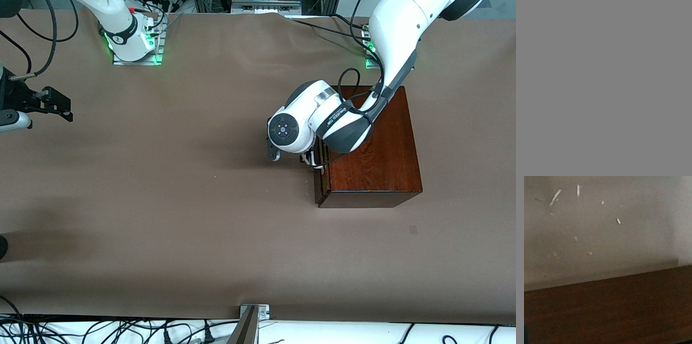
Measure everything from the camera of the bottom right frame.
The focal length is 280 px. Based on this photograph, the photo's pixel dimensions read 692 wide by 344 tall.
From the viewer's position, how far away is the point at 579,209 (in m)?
0.257

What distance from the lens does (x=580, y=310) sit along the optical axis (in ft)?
0.790

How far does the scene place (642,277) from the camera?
294 mm

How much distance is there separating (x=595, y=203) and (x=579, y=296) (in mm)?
85

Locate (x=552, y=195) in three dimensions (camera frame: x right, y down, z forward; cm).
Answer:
(-4.8, -5.6, 24.4)

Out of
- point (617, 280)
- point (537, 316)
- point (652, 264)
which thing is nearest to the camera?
point (537, 316)

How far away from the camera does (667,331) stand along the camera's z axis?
0.218 metres

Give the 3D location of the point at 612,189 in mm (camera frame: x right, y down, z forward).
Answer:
(4, -65, 258)

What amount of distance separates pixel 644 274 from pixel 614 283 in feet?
0.121

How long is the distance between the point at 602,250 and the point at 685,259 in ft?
0.334

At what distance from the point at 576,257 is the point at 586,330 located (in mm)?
82

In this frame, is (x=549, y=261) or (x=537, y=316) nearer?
(x=537, y=316)

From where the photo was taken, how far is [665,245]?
0.994 ft

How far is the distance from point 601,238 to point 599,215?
0.077 ft

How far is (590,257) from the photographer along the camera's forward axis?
0.281 metres

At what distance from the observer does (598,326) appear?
0.223m

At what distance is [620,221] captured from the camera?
27.4cm

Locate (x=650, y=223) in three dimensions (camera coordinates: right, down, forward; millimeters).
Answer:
(44, -38, 286)

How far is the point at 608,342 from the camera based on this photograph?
8.18 inches

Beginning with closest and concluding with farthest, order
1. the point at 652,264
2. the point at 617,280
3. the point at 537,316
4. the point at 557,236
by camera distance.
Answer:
the point at 537,316 → the point at 557,236 → the point at 617,280 → the point at 652,264

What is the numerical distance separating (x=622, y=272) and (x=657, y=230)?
0.057 m

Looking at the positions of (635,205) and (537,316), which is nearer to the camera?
(537,316)

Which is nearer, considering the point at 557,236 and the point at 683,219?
the point at 557,236
